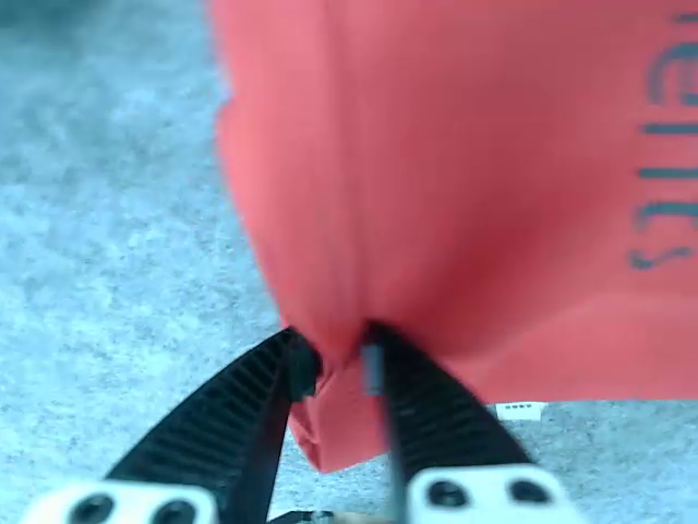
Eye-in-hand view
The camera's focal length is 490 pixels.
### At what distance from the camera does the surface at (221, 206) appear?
I'd estimate 11.9 cm.

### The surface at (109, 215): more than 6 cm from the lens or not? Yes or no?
Yes

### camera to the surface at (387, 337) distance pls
That's 12.2 cm.

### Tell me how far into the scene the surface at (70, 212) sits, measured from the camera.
The depth is 11.9 cm.

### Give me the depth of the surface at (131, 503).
Roughly 7.2 cm.

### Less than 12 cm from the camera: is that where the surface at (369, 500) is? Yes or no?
No

